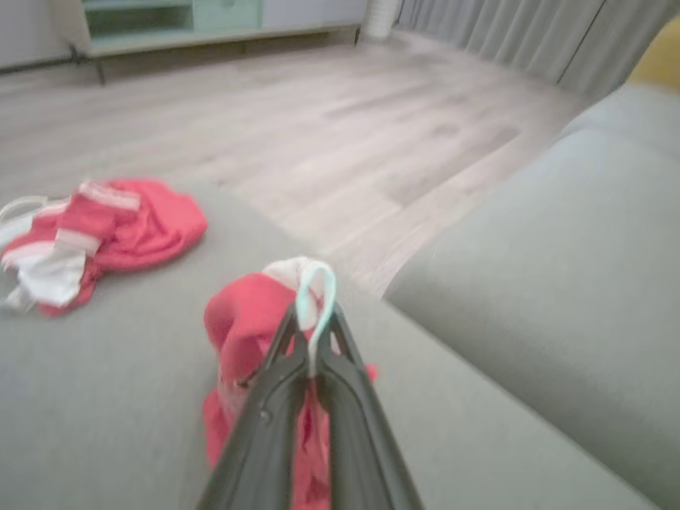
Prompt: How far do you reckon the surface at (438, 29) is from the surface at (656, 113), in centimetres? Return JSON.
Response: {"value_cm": 262.1}

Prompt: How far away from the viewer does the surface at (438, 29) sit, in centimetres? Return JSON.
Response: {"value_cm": 358.3}

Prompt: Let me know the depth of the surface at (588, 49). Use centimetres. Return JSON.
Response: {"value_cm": 293.7}

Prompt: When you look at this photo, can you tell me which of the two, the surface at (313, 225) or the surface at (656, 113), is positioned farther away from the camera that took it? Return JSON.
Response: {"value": "surface at (656, 113)"}

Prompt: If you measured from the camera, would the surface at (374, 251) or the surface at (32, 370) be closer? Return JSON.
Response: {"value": "surface at (32, 370)"}

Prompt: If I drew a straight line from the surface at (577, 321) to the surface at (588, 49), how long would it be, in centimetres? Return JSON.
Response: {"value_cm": 333.3}

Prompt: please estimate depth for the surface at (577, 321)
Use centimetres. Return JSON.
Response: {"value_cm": 53.9}

